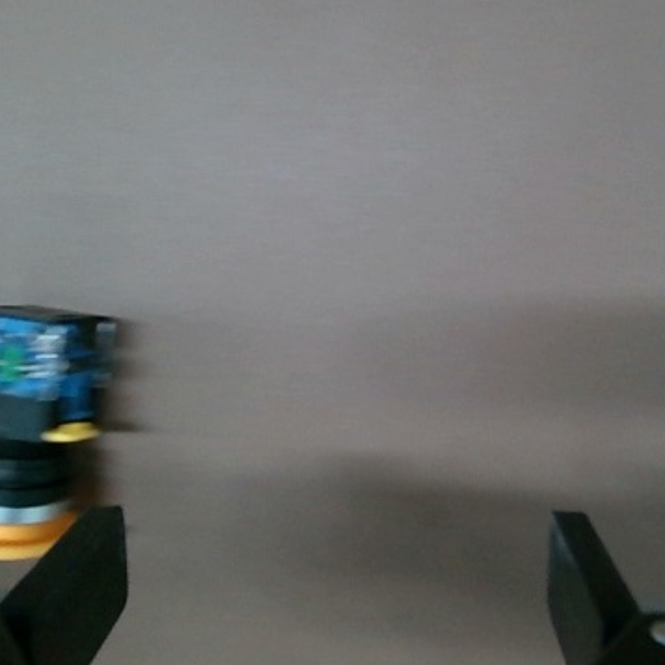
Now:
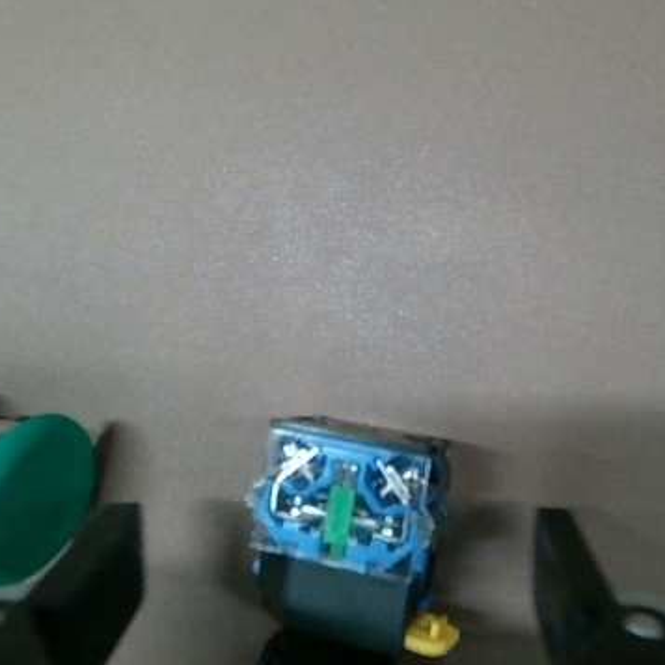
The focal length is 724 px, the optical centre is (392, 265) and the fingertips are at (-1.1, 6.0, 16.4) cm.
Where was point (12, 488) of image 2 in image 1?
out of view
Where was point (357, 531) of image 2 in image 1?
[21, 373]
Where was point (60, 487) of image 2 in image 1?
out of view
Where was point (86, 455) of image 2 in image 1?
out of view
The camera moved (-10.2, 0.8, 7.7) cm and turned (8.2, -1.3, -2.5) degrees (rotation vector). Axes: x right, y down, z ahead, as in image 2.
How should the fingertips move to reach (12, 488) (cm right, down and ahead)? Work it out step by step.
Match in image 1: out of view, so can't triangulate
Estimated depth: about 15.0 cm
Right of the camera: about -8.0 cm
Down from the camera: about 4.7 cm
Offset = (right, down, depth) - fingertips = (-8.0, 4.7, 15.0) - (-1.1, 6.0, 16.4) = (-6.9, -1.3, -1.4) cm
Between the fingers? no
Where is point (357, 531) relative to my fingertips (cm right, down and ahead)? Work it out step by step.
Match in image 1: (21, 373)
Lens distortion: small
Without the rotation = (21, 373) rotated by (-8.2, 1.3, 2.5) degrees = (24, 464)
Disparity in x = 24 - 357 = -333 px
Pixels from centre = 24 - 392 = -368 px
Depth = (focal length * move right - pixels from centre * move ahead) / disparity = (724 * (-10.2) - (-368) * 7.7) / (-333) = (-7384.8 - (-2833.6)) / (-333) = -4551.2 / (-333) = 13.7 cm
Right of the camera = (x - centre x) * depth / focal length = (357 - 392) * 13.7 / 724 = -0.7 cm
Down from the camera = (y - centre y) * depth / focal length = (531 - 265) * 13.7 / 724 = 5.0 cm
Offset = (right, down, depth) - fingertips = (-0.7, 5.0, 13.7) - (-1.1, 6.0, 16.4) = (0.4, -1.0, -2.7) cm
Between the fingers? maybe
